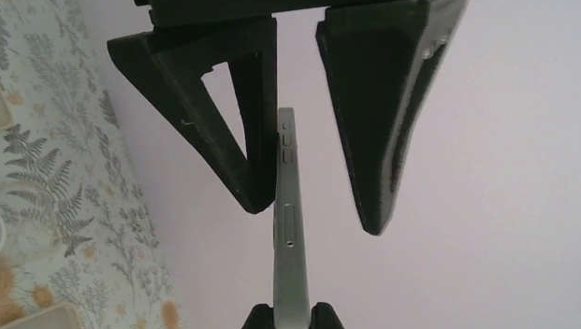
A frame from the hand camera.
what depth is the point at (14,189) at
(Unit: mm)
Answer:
Around 385 mm.
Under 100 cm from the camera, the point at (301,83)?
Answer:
Yes.
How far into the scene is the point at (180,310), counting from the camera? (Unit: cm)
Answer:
Around 57.9 cm.
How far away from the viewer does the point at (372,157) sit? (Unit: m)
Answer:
Around 0.109 m.
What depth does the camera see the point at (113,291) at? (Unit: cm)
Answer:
Around 46.7 cm.
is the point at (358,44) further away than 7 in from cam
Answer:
No.
